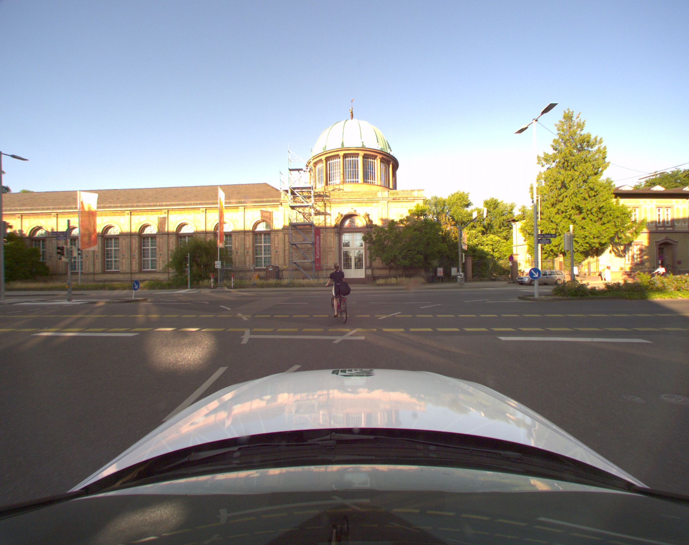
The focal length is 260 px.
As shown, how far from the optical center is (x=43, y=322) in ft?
28.3

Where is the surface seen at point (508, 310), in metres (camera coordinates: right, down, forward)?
(5.74, 1.40, 9.32)

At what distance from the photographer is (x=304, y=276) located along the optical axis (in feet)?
97.8

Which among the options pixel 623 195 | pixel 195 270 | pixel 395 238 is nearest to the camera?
pixel 395 238

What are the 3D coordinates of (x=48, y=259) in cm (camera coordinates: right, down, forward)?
(-3853, -146, 3301)

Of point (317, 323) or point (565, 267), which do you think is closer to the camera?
point (317, 323)

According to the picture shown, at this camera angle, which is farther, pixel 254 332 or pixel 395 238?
pixel 395 238

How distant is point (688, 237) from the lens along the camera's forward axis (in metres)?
31.5

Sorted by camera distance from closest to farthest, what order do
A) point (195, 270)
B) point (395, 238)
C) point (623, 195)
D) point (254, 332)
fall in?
point (254, 332), point (395, 238), point (195, 270), point (623, 195)

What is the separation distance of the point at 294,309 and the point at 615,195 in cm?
3709

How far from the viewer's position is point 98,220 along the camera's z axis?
107ft

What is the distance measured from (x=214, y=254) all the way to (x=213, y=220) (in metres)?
6.76

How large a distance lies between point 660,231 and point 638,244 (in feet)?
9.07

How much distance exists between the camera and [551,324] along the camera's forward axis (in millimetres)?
6954

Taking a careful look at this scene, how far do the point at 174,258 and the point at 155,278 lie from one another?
888 centimetres

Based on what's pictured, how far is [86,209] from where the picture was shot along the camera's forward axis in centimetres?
2710

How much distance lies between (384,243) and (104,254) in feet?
116

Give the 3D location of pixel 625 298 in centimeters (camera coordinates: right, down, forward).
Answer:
(1271, 124, 1184)

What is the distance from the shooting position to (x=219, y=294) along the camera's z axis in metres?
20.2

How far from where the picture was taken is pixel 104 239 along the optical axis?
108ft

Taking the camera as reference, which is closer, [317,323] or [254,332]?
[254,332]

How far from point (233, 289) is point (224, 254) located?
5299 millimetres

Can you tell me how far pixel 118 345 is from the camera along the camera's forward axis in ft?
18.8
